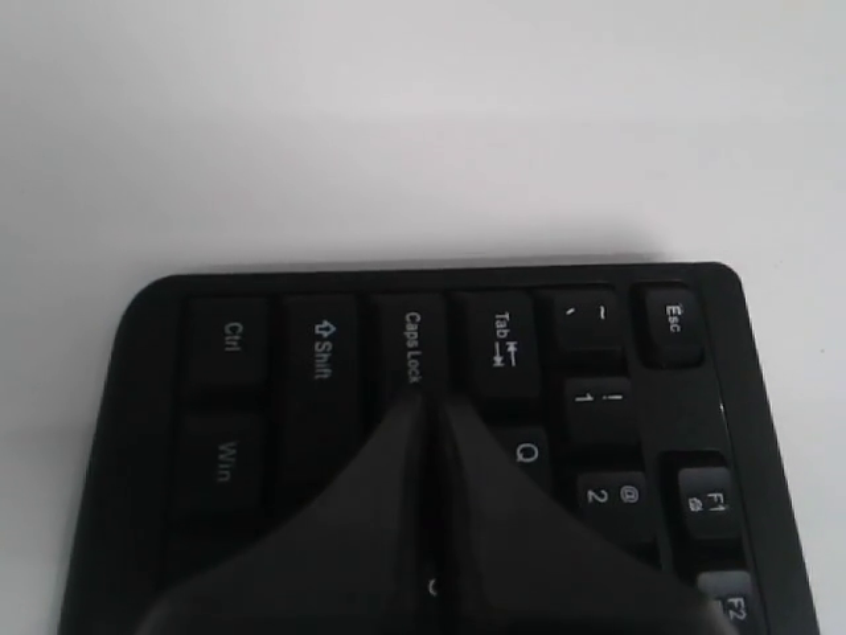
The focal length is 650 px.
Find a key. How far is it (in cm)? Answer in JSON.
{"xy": [497, 320], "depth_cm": 14.0}
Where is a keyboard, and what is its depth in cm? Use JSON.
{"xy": [612, 376], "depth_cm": 13.8}
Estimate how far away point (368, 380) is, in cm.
13.5
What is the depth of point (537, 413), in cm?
13.5
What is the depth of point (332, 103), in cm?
18.0
